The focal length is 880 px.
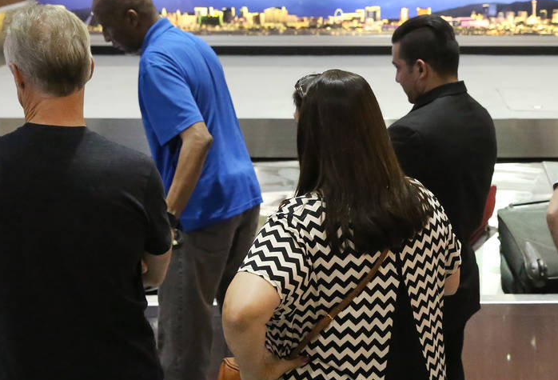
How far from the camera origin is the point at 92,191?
67.8 inches

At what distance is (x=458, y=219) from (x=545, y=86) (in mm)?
3147

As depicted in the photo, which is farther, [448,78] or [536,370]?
[536,370]

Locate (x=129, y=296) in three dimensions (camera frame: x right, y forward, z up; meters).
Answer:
(-0.31, 1.84, -0.22)

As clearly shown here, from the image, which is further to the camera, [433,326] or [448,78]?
[448,78]

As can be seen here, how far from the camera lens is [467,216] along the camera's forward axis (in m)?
2.42

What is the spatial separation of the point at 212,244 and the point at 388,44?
13.9 ft

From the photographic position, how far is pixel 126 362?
6.07 ft

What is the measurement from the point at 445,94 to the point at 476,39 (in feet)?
14.8

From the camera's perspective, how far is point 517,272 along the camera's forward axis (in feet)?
11.3

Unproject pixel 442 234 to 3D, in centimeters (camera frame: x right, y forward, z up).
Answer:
(35, 184, -9)

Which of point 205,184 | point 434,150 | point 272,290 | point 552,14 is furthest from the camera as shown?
point 552,14

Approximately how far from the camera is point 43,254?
1748mm

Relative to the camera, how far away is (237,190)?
2.88 metres

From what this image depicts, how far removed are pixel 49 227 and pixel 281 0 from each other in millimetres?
5189

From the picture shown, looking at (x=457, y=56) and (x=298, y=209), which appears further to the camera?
(x=457, y=56)

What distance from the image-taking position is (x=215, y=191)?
2829 millimetres

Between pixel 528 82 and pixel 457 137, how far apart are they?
3.33 m

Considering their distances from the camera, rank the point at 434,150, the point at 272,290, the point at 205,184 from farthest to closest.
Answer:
the point at 205,184
the point at 434,150
the point at 272,290

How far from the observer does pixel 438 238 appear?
1832 millimetres

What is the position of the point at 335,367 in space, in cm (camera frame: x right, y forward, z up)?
(11, 173, -35)

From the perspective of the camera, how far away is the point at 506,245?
357cm

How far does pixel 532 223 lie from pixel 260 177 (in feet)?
4.36
